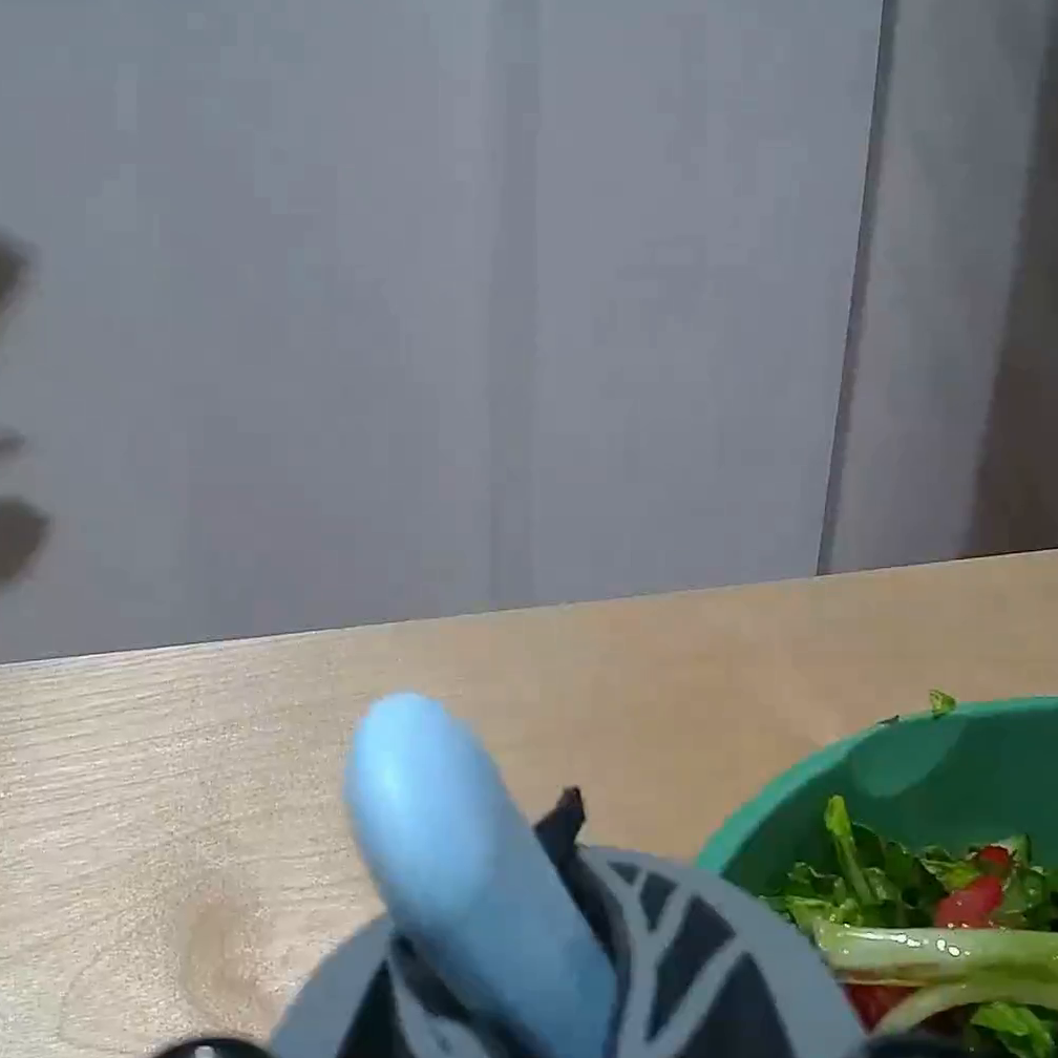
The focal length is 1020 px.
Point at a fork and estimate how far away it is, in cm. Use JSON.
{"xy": [493, 914], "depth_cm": 9.3}
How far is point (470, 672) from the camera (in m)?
0.41
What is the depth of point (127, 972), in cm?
25.7
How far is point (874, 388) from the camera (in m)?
1.82
